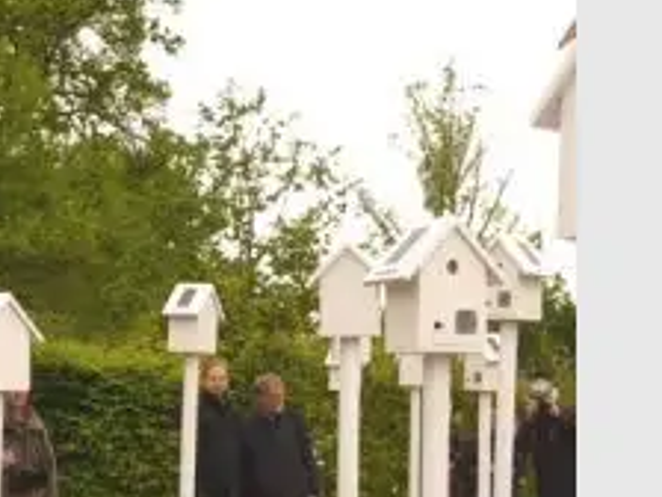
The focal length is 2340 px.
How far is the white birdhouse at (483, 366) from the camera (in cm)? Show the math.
Edges: (489, 333), (483, 393)
Actual size ≈ 30.4 cm
Size in the image = sqrt((489 - 483)^2 + (393 - 333)^2) = 60 px
Distance from the camera = focal length * actual size / size in the image = 2340 * 30.4 / 60 = 1185.6 cm
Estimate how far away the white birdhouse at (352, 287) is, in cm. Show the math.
Edges: (348, 244), (348, 339)
Actual size ≈ 33.0 cm
Size in the image = 339 - 244 = 95 px
Distance from the camera = focal length * actual size / size in the image = 2340 * 33.0 / 95 = 812.8 cm
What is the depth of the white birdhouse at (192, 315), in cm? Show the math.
Edges: (189, 282), (189, 357)
Actual size ≈ 33.9 cm
Size in the image = 357 - 282 = 75 px
Distance from the camera = focal length * actual size / size in the image = 2340 * 33.9 / 75 = 1057.7 cm
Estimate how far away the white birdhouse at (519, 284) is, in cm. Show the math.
Edges: (513, 236), (518, 324)
Actual size ≈ 33.0 cm
Size in the image = sqrt((518 - 513)^2 + (324 - 236)^2) = 88 px
Distance from the camera = focal length * actual size / size in the image = 2340 * 33.0 / 88 = 877.5 cm
